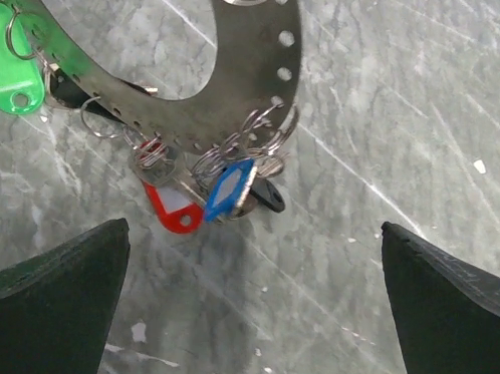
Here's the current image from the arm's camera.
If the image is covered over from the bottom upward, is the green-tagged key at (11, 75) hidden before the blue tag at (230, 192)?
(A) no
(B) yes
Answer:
A
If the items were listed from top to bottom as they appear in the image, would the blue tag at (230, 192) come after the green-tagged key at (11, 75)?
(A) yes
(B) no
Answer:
A
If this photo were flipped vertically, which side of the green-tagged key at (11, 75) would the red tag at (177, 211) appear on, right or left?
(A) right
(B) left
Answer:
A
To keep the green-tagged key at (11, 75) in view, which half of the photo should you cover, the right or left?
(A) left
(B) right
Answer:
B
